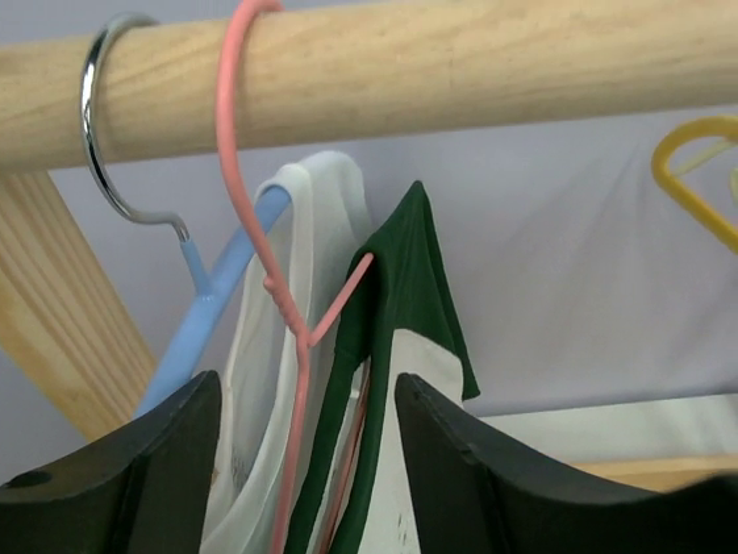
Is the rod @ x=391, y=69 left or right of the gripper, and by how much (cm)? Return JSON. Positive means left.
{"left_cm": -1.7}
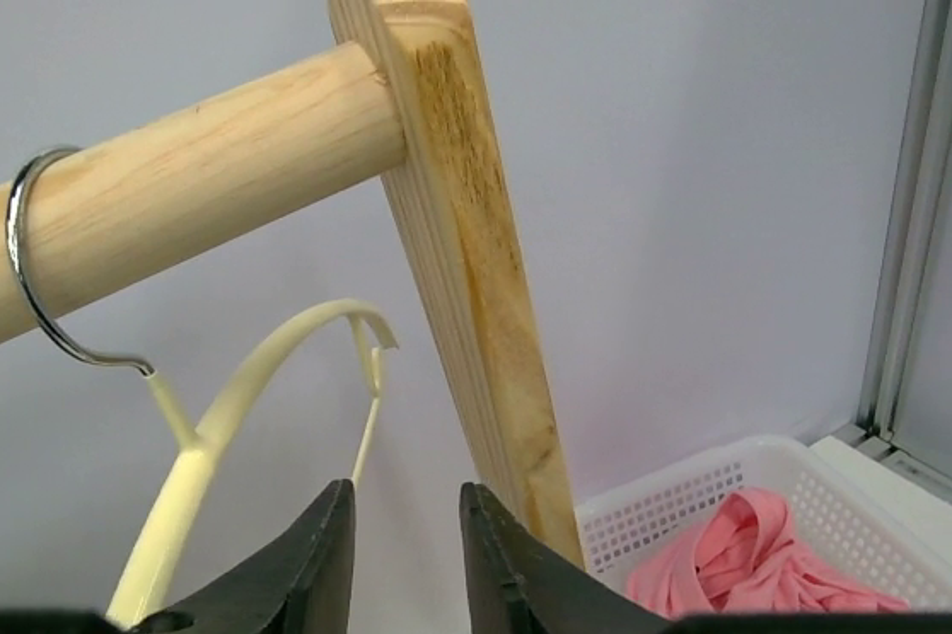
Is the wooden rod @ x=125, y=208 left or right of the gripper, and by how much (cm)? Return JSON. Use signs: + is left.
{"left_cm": 5.8}
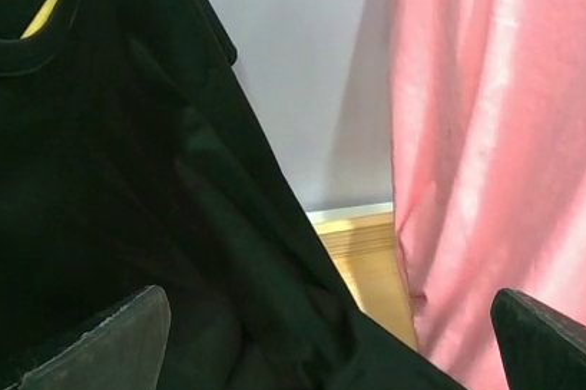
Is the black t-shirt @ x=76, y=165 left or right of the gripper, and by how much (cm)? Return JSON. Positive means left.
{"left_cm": 11.9}
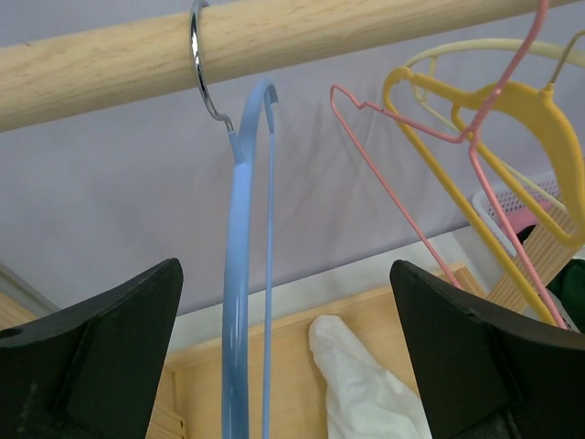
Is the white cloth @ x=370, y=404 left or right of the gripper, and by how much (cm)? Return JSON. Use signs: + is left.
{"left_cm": -10.5}
